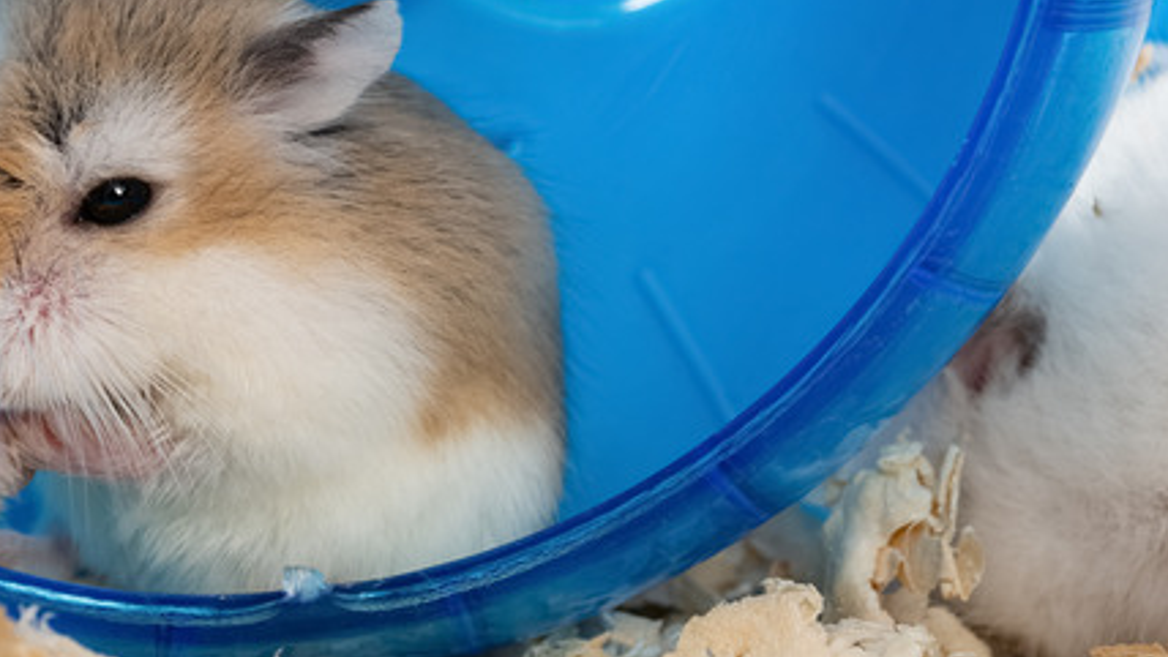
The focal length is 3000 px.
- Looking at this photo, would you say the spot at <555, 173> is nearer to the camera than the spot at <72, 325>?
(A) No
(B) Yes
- A
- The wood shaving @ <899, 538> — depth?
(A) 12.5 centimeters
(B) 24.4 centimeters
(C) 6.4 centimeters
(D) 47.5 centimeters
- B
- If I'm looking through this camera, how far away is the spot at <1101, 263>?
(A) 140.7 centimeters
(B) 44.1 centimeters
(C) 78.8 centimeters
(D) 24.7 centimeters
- D
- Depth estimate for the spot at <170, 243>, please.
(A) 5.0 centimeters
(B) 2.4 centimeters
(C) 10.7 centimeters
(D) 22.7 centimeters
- D
